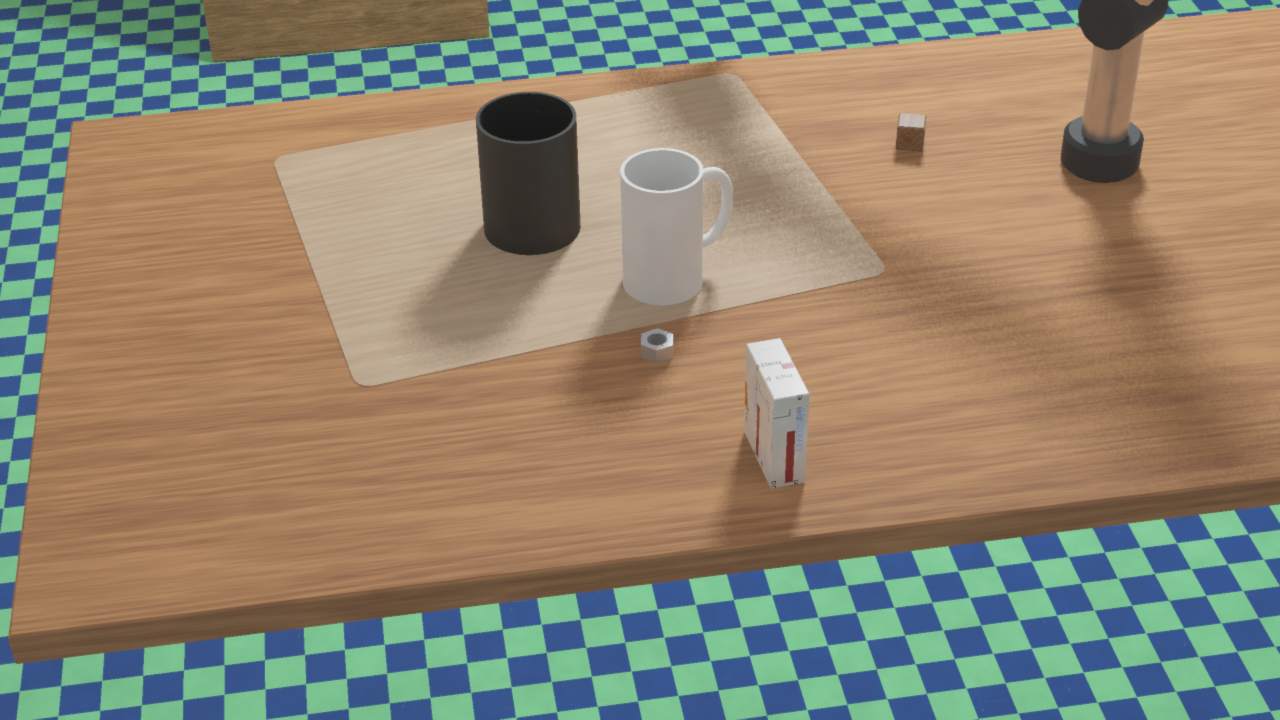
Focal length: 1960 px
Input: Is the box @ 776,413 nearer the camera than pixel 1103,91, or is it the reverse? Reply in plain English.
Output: Looks like the box @ 776,413.
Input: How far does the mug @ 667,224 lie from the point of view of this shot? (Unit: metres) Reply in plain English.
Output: It's about 1.60 metres away.
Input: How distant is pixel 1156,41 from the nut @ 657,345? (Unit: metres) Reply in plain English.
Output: Approximately 0.73 metres.
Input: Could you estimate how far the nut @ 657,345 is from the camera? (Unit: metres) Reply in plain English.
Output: Looks like 1.58 metres.
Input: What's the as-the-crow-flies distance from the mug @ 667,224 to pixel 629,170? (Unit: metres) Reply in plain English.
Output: Roughly 0.06 metres.
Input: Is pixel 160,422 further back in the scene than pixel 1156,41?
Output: no
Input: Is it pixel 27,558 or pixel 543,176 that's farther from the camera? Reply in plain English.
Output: Pixel 543,176.
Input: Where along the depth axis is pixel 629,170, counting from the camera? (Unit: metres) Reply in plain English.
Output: It's about 1.63 metres away.
